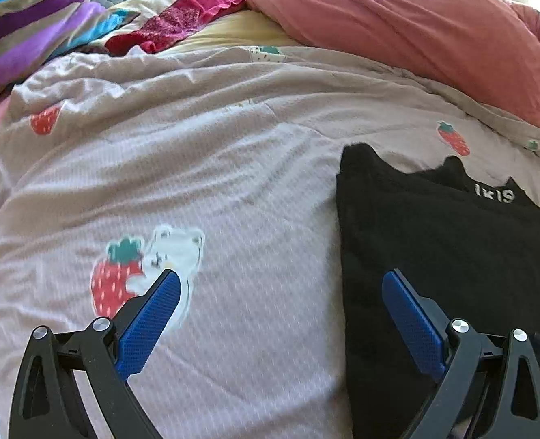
Q1. Camera distance of the black garment seen at (454, 254)?
A1. 6.2 in

Q2. farther from camera: the strawberry-print bed cover seen at (198, 148) or the spot at (118, 205)?
A2. the strawberry-print bed cover seen at (198, 148)

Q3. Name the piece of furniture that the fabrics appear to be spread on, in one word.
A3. Bed

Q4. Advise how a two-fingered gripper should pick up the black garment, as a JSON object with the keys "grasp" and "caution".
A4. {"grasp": "pinch a raised fold or edge of the fabric and lift slowly", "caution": "avoid catching the printed sheet underneath"}

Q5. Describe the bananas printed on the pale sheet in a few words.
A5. They're strawberries, not bananas.

